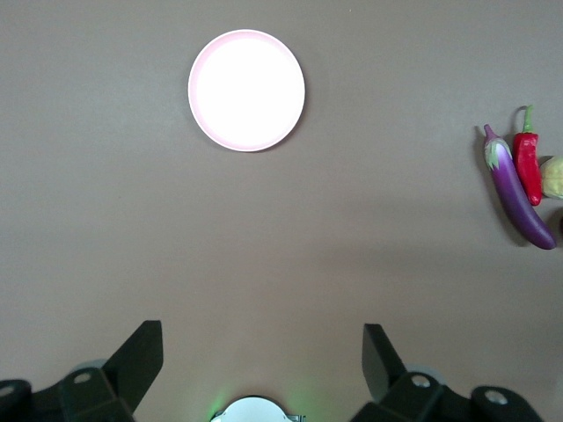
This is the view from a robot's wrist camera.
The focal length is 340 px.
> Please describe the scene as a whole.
A round plate with a pinkish rim lies on a plain surface, while a purple eggplant, a red chili with a green stem and a partly visible pale green item are grouped at the right edge. Two dark mechanical parts extend into view from the bottom corners. A white rounded object is partly visible between them at the bottom edge.
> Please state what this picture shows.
The picture shows a robot's view of a plain surface holding a round, pale pink plate and a few vegetables, with dark gripper parts visible along the lower edge.
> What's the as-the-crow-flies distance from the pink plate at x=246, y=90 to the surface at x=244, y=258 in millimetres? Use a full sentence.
Measured point to point, the pink plate at x=246, y=90 and the surface at x=244, y=258 are 304 mm apart.
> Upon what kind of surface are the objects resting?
A plain, greyish-beige flat surface.
